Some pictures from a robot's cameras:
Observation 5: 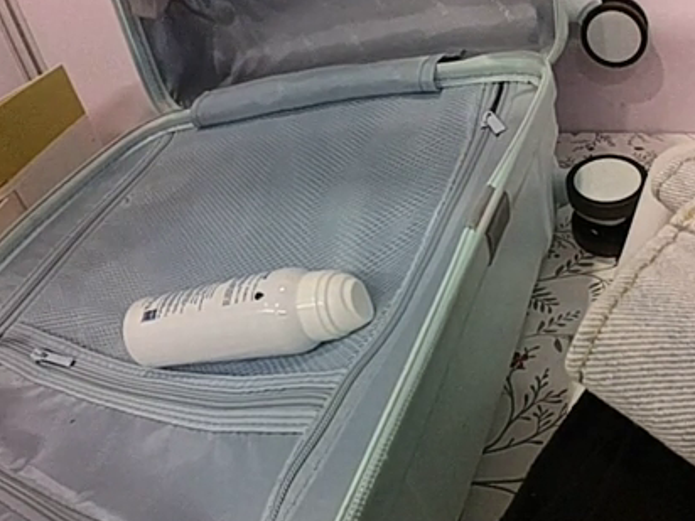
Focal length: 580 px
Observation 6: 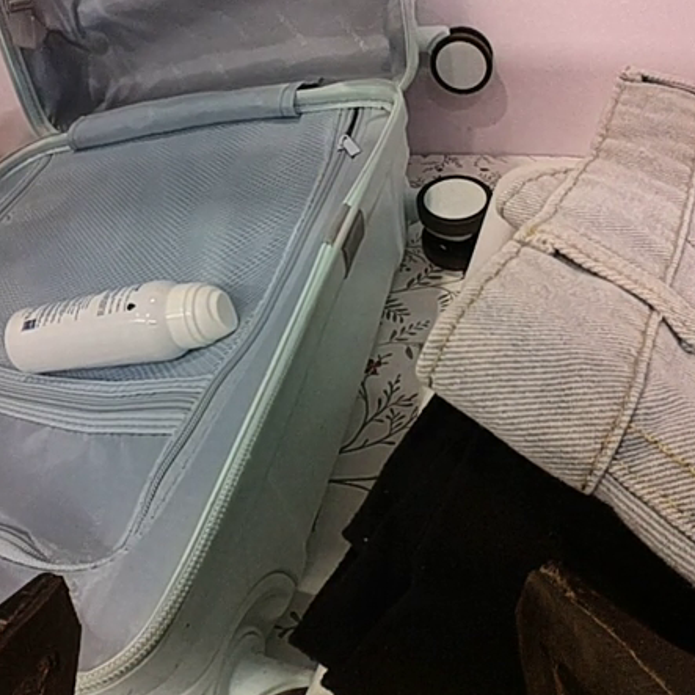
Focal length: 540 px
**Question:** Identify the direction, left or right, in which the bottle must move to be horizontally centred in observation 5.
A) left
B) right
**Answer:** B)

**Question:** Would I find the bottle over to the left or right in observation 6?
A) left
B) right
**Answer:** A)

